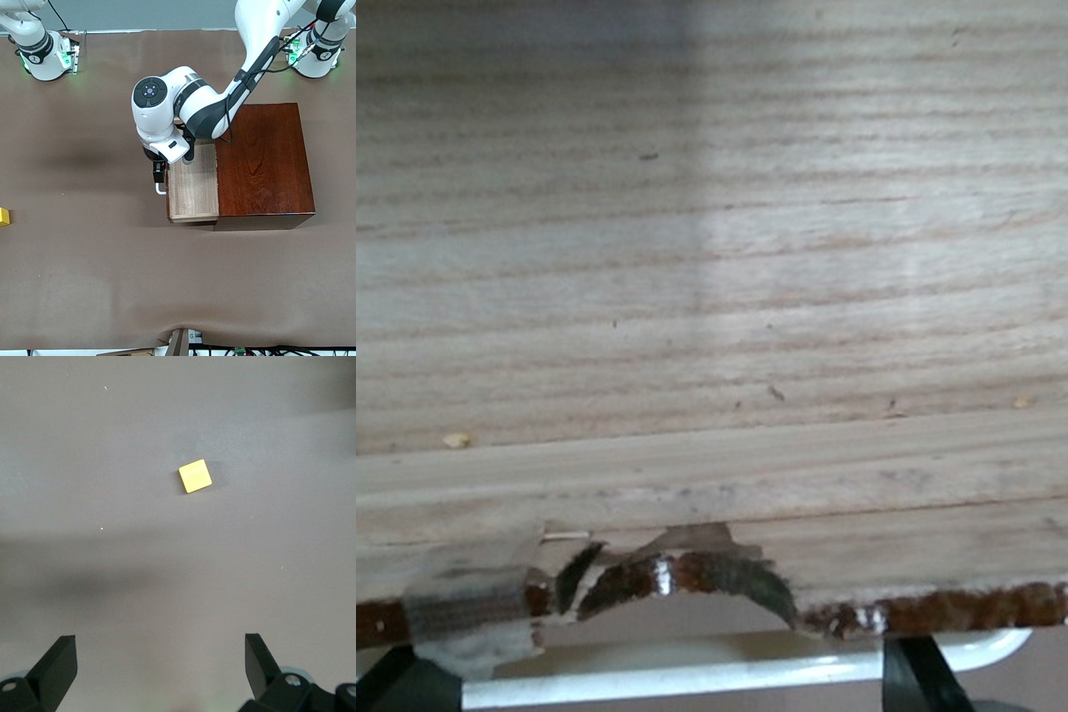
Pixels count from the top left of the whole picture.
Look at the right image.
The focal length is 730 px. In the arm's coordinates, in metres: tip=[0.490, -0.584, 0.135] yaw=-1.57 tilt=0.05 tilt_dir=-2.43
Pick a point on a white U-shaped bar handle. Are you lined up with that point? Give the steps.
White U-shaped bar handle: pixel (673, 665)
Where the gripper would land: (675, 573)
Gap right in the image ~ 0.000 m
Gap up in the image ~ -0.007 m
Image right, in the arm's axes = (cos(yaw), sin(yaw)) = (cos(-1.57), sin(-1.57)) = (0.001, -1.000)
Image up, in the arm's axes = (-sin(yaw), cos(yaw)) = (1.000, 0.001)
Move = gap right * image right + gap up * image up = 0.000 * (0.001, -1.000) + (-0.007) * (1.000, 0.001) = (-0.007, 0.000) m
Goal = tip + move = (0.490, -0.584) + (-0.007, 0.000) = (0.483, -0.584) m
Length of the move = sqrt((-0.007)**2 + 0.000**2) = 0.007 m
Lined up (within 0.02 m)? 0.007 < 0.02, so yes
